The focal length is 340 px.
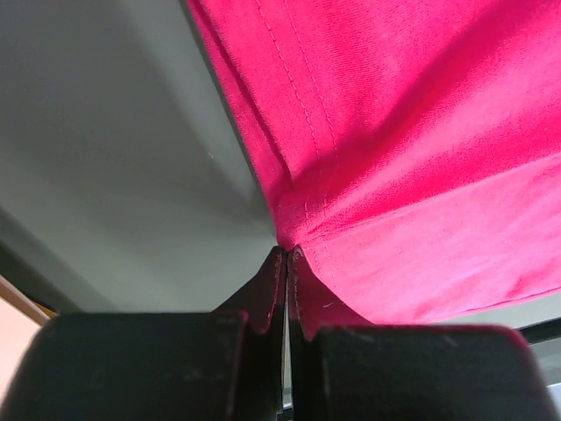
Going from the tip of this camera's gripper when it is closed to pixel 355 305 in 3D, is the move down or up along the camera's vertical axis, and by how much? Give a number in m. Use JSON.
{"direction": "down", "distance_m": 0.037}

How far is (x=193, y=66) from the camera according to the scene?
105mm

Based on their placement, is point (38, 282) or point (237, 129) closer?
point (237, 129)

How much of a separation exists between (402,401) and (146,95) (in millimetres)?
111

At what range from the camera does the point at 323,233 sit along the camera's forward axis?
5.93 inches

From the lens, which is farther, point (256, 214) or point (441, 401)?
point (256, 214)

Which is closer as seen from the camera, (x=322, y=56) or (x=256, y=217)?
(x=322, y=56)

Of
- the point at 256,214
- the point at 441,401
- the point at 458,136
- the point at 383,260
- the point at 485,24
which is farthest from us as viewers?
the point at 383,260

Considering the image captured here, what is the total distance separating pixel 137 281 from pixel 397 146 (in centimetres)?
14.0

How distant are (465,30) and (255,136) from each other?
7.5 centimetres

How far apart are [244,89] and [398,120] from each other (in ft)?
0.184

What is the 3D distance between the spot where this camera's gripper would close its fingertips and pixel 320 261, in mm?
27

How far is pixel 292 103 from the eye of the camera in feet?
0.376

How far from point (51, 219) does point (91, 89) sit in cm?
6.4

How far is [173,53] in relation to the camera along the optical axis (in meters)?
0.102

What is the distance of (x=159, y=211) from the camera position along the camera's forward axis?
0.144 metres

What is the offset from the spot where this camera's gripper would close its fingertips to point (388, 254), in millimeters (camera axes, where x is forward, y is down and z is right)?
(26, 3, 52)

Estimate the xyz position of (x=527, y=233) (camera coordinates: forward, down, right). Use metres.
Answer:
(0.176, 0.012, 0.126)

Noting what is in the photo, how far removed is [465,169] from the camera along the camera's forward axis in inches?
5.57

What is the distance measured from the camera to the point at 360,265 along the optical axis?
7.00 inches

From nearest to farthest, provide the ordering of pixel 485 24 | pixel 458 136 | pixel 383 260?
pixel 485 24
pixel 458 136
pixel 383 260

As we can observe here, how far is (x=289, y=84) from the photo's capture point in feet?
0.361

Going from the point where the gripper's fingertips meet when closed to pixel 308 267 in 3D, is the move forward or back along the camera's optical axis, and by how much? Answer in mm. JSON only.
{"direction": "back", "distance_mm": 33}

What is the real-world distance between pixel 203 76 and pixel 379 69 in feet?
0.185

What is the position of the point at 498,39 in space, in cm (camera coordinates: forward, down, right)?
(10.7, -5.4, 6.7)

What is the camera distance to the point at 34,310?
134 millimetres

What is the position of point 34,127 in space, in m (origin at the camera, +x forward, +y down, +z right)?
(0.112, -0.028, -0.083)
